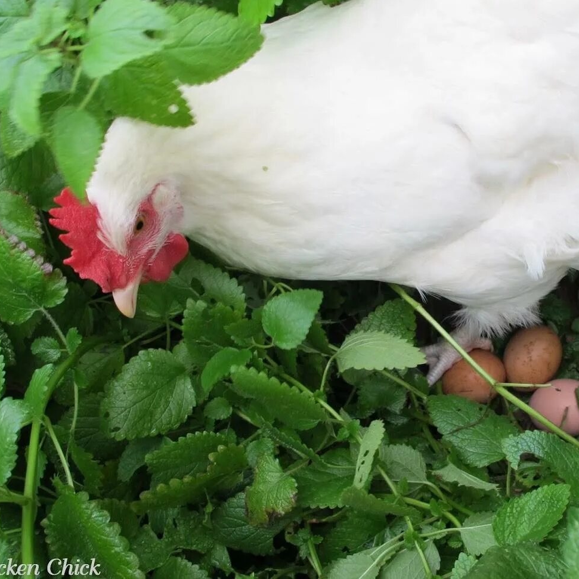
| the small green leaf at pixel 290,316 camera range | 75 cm |
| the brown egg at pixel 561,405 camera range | 87 cm |
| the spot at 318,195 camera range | 71 cm |
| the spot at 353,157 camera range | 70 cm |
